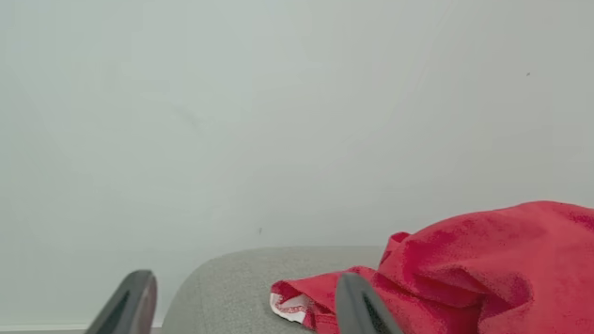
Q: distance camera the clothing @ x=535, y=304
[a] 0.077 m [b] 0.128 m [c] 0.213 m [d] 0.046 m
A: c
Q: Tell me how much more distant pixel x=586, y=13 is than pixel x=404, y=316.
[a] 0.534 m [b] 0.201 m [c] 0.328 m
A: a
Q: Is pixel x=343, y=253 nearer the camera than pixel x=216, y=245, or is it the reverse?
[a] pixel x=343, y=253 [b] pixel x=216, y=245
A: a
Q: Where along the depth axis is pixel x=59, y=297, counting from the camera?
[a] 0.689 m [b] 3.016 m [c] 1.442 m
A: a
Q: Taking 1.5 m as the threshold, is pixel x=73, y=324 beyond it from the camera?
[a] Yes [b] No
A: b
Q: How far away from the viewer does pixel x=48, y=299 sit?
[a] 0.685 m [b] 0.343 m
A: a
Q: Tell me the distance between pixel x=343, y=253 and the clothing @ x=535, y=304.
[a] 2.206 m [b] 1.117 m [c] 0.565 m [d] 0.286 m
A: d
Q: Taking depth into account, what's the distance between pixel x=216, y=245 and pixel x=59, y=297?
[a] 0.530 m [b] 1.033 m [c] 0.139 m [d] 0.272 m
A: d
